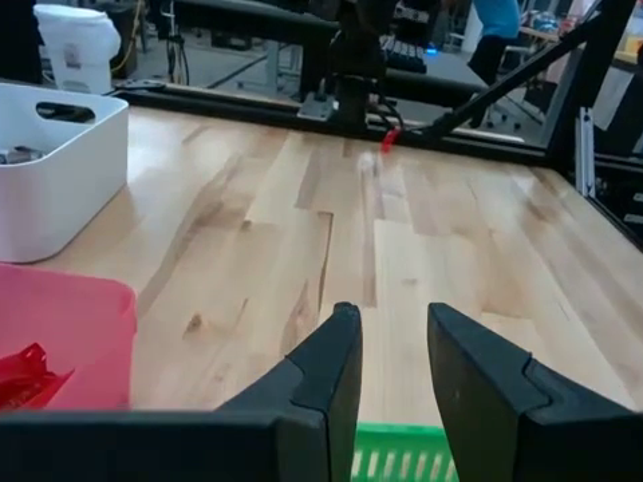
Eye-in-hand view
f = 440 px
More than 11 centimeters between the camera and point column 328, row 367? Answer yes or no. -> No
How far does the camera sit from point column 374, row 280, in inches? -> Around 14.6 inches.
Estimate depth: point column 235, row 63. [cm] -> 394.0 centimeters or so.
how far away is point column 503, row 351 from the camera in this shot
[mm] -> Around 74 millimeters.
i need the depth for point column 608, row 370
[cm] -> 30.1 centimeters.
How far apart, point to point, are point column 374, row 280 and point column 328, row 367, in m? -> Best guess: 0.304 meters.
